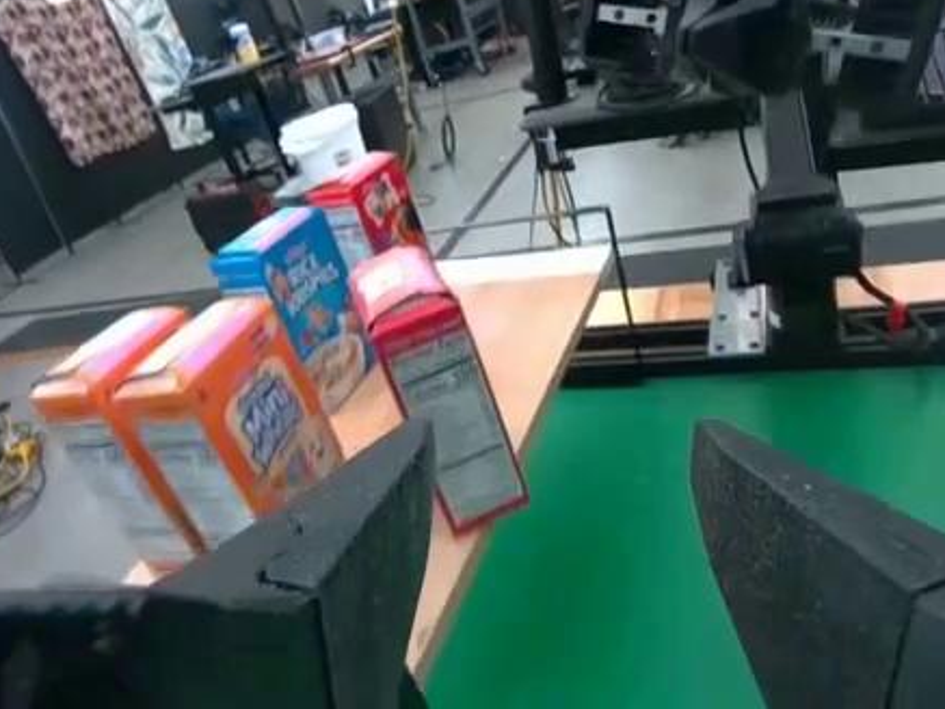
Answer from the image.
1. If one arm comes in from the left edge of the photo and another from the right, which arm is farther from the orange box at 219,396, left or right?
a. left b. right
b
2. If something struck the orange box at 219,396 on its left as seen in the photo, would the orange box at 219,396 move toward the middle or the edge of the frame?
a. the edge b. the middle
b
